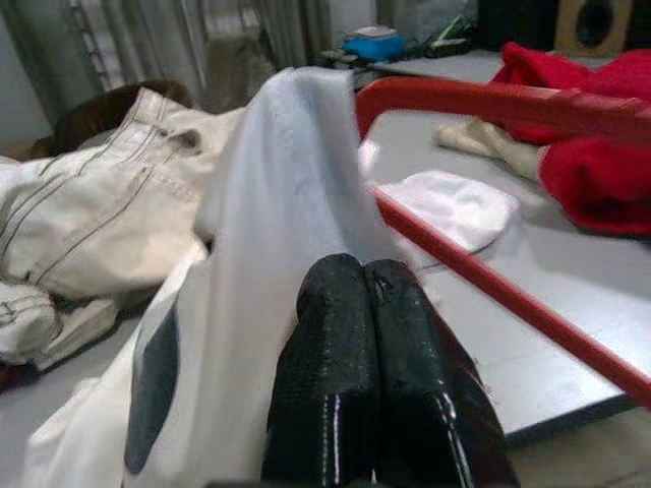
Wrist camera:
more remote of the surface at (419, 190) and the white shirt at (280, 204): the surface at (419, 190)
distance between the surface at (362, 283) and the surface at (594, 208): 13.0 in
